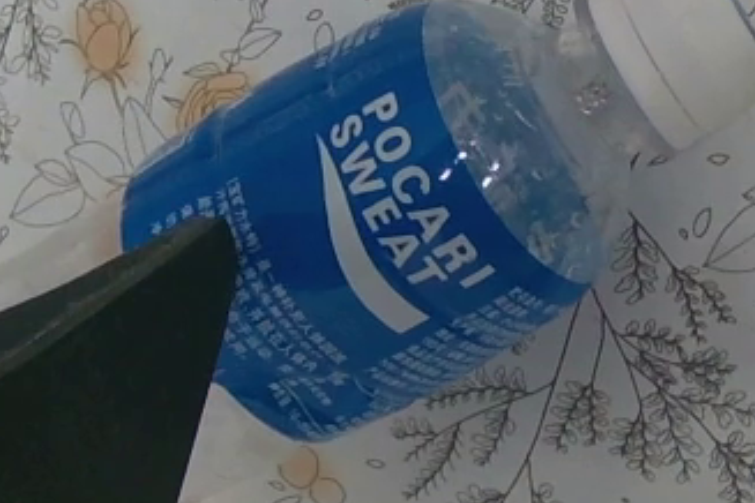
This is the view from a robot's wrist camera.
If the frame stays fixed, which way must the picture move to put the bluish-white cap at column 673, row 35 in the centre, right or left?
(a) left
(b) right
a
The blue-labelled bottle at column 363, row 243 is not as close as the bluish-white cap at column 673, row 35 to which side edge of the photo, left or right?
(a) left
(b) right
b
